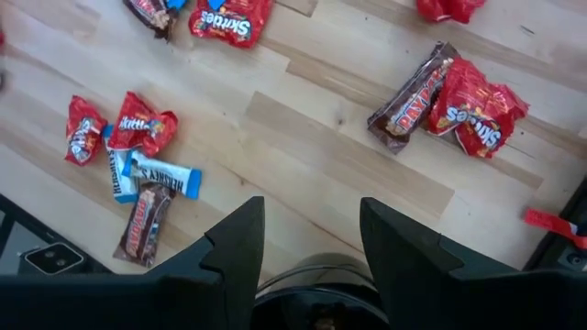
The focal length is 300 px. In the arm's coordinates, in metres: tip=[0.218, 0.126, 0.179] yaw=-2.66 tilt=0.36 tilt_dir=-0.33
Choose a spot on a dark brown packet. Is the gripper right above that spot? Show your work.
Dark brown packet: pixel (398, 117)
Where the gripper would land: (352, 162)
Offset right in the image: about 0.040 m
Offset up in the image: about 0.042 m
Image right, in the arm's axes = (cos(yaw), sin(yaw)) = (cos(-2.66), sin(-2.66)) = (-0.886, -0.463)
Image up, in the arm's axes = (-sin(yaw), cos(yaw)) = (0.463, -0.886)
Move = offset right * image right + offset up * image up = 0.040 * (-0.886, -0.463) + 0.042 * (0.463, -0.886) = (-0.016, -0.056) m
Goal = tip + move = (0.218, 0.126) + (-0.016, -0.056) = (0.202, 0.070) m
Length of the move = sqrt((-0.016)^2 + (-0.056)^2) = 0.058 m
Lined up (within 0.02 m)? 0.058 >= 0.02, so no
